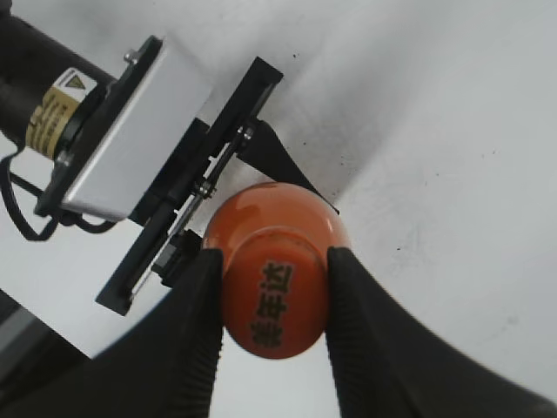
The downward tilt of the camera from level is 85°.
